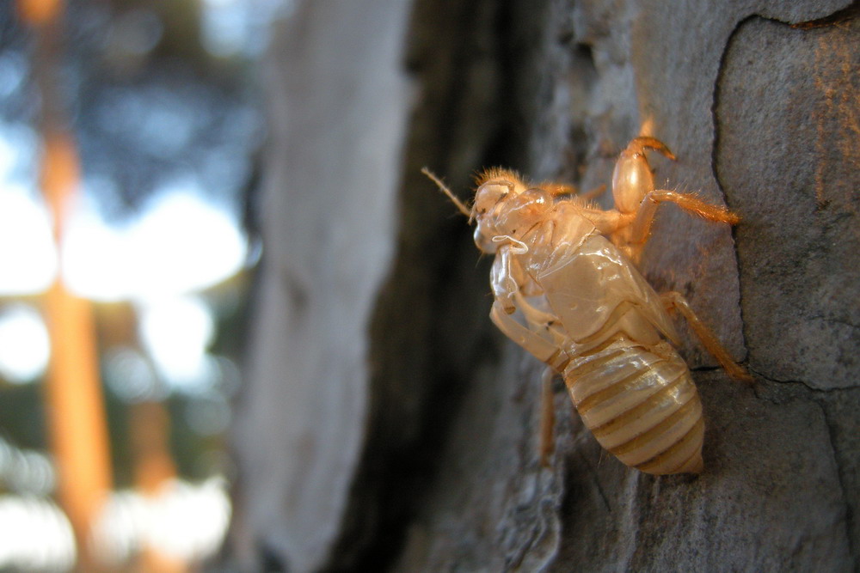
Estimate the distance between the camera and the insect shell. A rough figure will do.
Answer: 6 centimeters
